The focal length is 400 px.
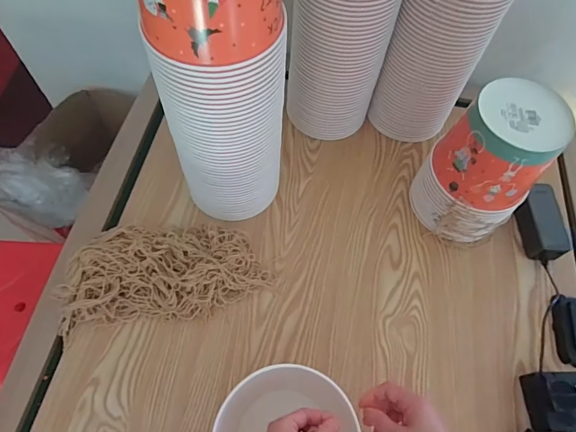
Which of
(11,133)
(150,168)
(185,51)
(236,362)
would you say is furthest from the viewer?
(11,133)

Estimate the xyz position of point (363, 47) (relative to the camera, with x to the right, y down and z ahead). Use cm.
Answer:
(11.7, -26.2, 62.8)

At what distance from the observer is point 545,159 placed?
0.524m

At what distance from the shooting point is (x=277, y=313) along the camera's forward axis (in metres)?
0.642

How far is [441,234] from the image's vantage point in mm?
713

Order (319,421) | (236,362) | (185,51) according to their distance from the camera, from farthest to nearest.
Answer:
(236,362)
(319,421)
(185,51)

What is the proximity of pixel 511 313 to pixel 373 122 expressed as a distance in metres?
0.433

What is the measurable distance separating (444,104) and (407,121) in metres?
0.073

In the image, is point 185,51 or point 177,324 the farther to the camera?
point 177,324

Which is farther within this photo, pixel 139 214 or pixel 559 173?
pixel 559 173

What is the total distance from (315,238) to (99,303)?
35.6 cm

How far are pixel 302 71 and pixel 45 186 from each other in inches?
26.01

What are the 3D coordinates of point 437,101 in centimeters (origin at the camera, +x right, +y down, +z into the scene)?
(27.5, -20.9, 74.0)

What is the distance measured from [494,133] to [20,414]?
74.9cm

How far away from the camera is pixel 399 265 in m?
0.689

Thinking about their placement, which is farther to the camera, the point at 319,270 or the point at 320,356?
the point at 319,270

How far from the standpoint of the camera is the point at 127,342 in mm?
609

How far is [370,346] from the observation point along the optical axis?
2.056ft

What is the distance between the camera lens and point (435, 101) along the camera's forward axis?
2.429ft

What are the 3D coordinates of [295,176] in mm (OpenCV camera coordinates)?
(15, -74, 764)

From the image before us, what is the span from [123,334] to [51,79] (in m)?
0.874

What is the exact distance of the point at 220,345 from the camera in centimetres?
61.3

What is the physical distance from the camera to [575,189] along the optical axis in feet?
2.594
